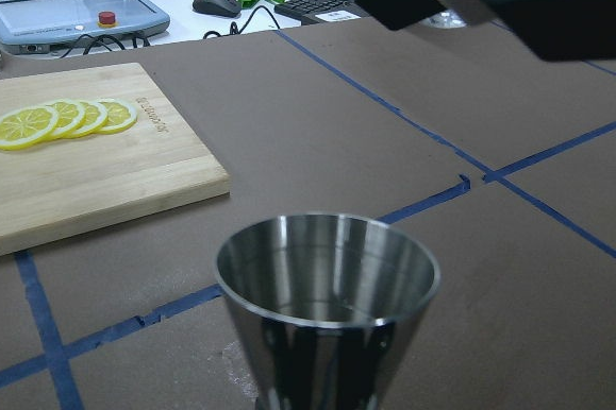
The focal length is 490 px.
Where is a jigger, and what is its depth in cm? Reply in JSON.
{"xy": [329, 292], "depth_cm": 14.0}
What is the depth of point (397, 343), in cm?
10.1
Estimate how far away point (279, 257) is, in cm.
13.7
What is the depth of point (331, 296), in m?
0.140
